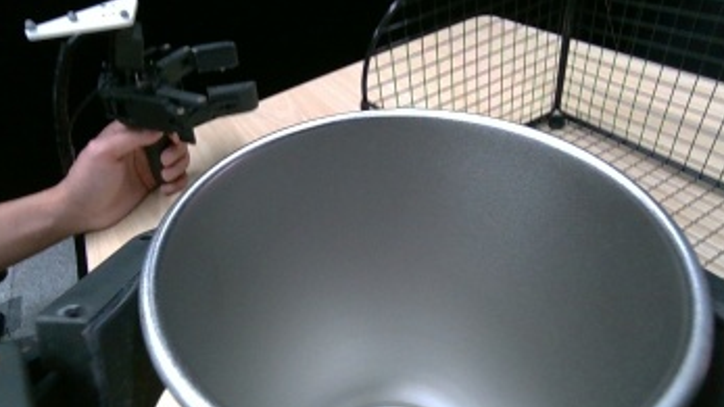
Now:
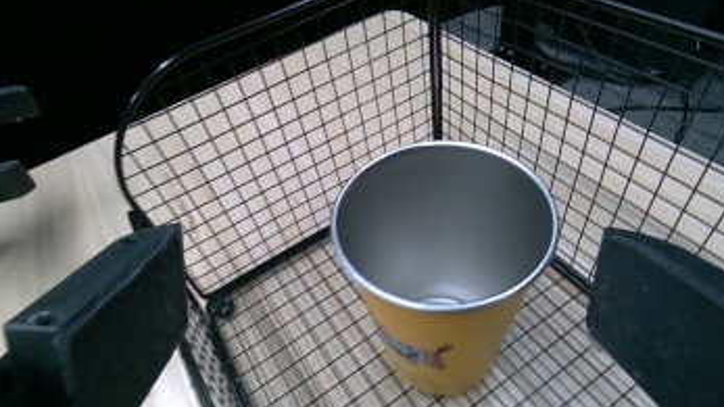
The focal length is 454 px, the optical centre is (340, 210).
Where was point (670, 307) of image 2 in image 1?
on the gripper
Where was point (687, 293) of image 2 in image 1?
on the gripper
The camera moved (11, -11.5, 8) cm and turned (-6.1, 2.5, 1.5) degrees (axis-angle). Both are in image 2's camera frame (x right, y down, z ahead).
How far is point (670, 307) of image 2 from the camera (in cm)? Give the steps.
In image 1: it moves with the camera, so can't triangulate
Depth by eye ≈ 7.2 cm
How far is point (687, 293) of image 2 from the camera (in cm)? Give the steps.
In image 1: it moves with the camera, so can't triangulate
Depth by eye ≈ 6.9 cm
